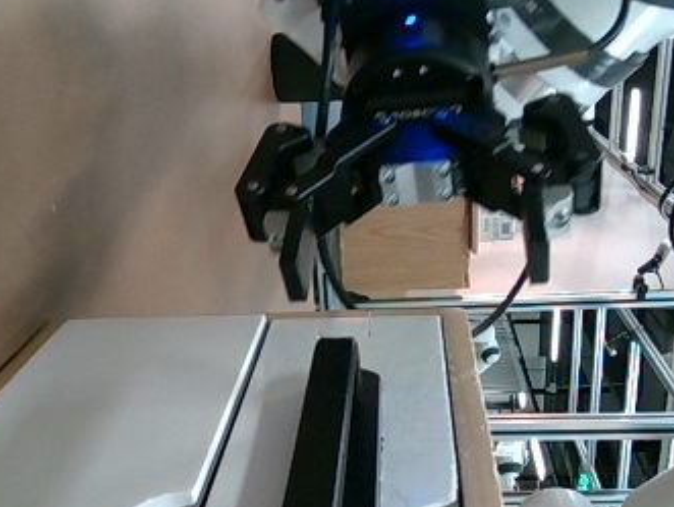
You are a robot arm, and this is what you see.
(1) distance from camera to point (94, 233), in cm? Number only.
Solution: 46.3
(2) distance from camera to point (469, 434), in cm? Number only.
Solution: 27.4
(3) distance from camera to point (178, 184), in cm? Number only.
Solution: 64.6
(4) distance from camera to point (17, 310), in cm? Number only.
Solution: 36.5
